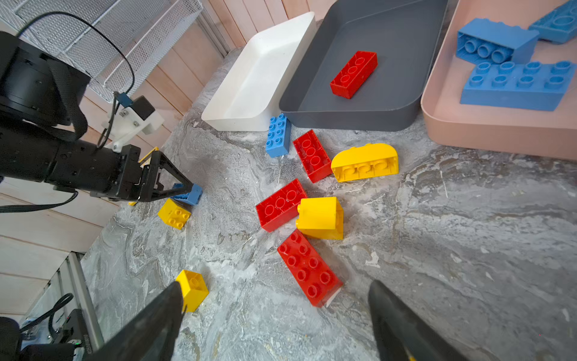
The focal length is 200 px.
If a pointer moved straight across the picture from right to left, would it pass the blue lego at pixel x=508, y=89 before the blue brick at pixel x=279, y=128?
yes
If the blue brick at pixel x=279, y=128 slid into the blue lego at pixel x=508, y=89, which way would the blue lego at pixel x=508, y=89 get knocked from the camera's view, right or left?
right
